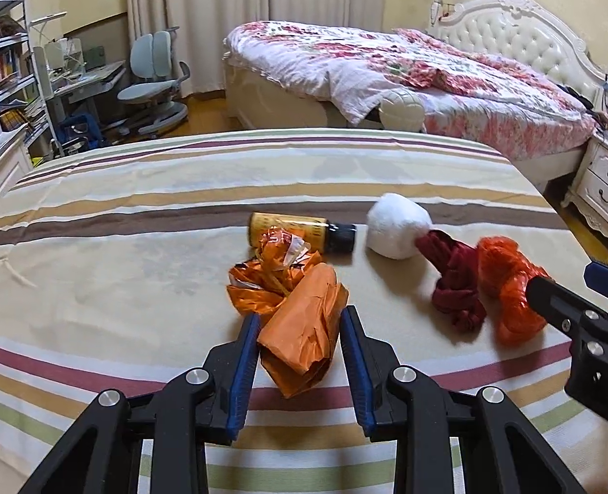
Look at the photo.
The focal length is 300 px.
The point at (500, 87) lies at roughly 76.4 cm from the camera.
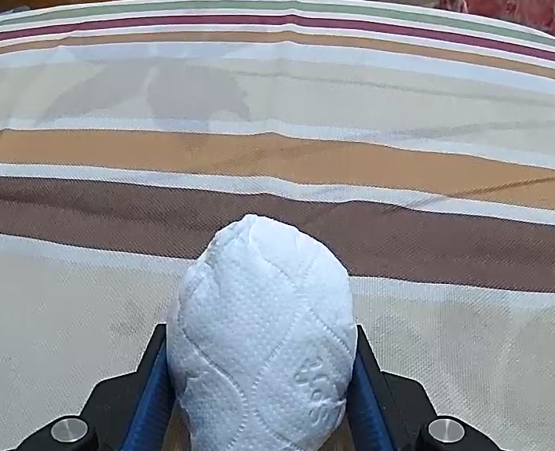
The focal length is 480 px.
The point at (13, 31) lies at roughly 26.8 cm from the camera.
